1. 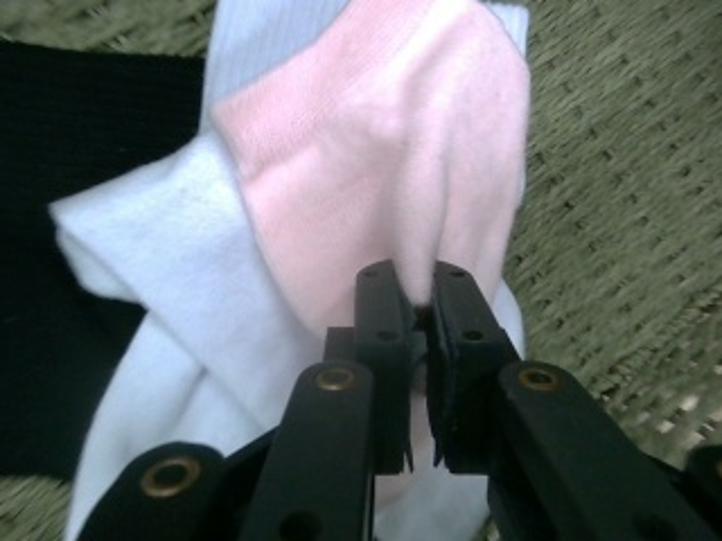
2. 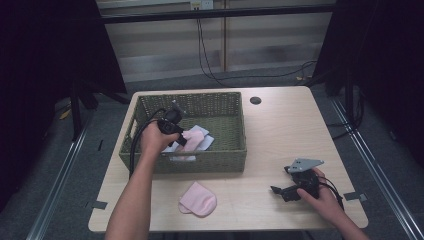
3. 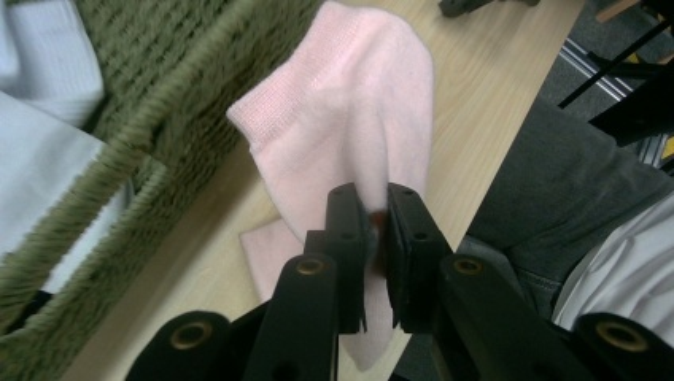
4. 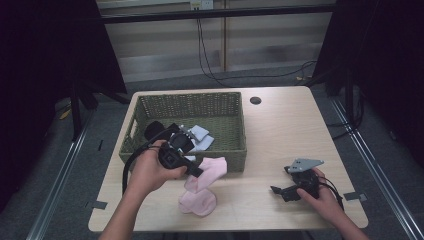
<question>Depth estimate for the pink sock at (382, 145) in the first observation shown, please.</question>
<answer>4.9 in</answer>
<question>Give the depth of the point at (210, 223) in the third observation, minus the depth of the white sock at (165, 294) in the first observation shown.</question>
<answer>4.1 in</answer>
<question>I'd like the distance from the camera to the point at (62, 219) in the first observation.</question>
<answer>4.7 in</answer>
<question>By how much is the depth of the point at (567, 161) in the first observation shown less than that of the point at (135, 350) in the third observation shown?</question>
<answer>1.2 in</answer>
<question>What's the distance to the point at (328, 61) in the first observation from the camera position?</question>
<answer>5.1 in</answer>
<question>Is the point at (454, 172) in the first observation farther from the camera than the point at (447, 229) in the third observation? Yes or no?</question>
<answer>No</answer>
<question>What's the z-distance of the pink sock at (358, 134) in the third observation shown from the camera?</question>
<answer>4.6 in</answer>
